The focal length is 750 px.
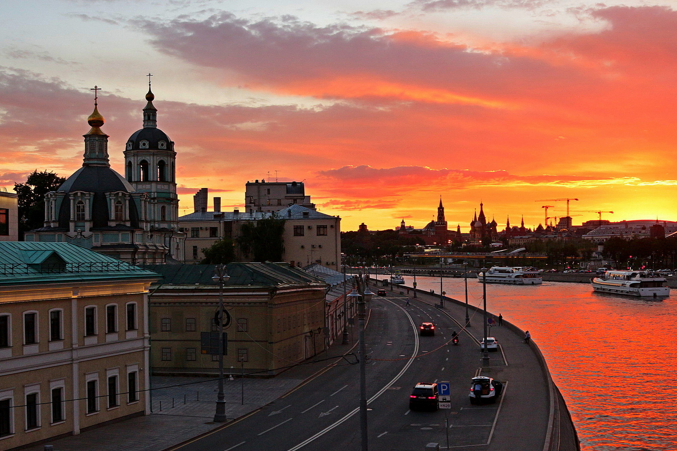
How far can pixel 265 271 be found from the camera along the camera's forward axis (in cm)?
6006

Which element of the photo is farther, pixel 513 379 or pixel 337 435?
pixel 513 379

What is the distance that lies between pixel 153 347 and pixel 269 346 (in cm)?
928

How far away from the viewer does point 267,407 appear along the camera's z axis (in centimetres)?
4389

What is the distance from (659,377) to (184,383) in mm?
39321

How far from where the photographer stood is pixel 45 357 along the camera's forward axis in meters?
35.4

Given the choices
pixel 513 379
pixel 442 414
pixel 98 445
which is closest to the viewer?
pixel 98 445

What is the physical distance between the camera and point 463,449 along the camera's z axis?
1329 inches

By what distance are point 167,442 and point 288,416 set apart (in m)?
7.88

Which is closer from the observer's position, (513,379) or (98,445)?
(98,445)

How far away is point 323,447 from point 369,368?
23821mm

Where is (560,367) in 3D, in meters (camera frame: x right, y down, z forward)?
(20.42, 13.06, 68.57)

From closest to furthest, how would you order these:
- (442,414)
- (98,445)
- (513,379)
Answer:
1. (98,445)
2. (442,414)
3. (513,379)

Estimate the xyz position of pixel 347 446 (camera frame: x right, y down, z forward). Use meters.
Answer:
(0.43, 10.15, 34.33)

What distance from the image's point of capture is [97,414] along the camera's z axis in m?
38.5

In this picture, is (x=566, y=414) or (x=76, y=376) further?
(x=566, y=414)

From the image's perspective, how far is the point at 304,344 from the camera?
6176 centimetres

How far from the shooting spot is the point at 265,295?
54.2 metres

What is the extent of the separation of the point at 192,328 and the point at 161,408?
12598mm

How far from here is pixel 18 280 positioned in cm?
3410

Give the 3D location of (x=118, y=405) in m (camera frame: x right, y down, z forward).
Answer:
(-11.71, 9.62, 40.11)

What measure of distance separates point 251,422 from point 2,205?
18.2 meters

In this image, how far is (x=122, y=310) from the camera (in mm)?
41102
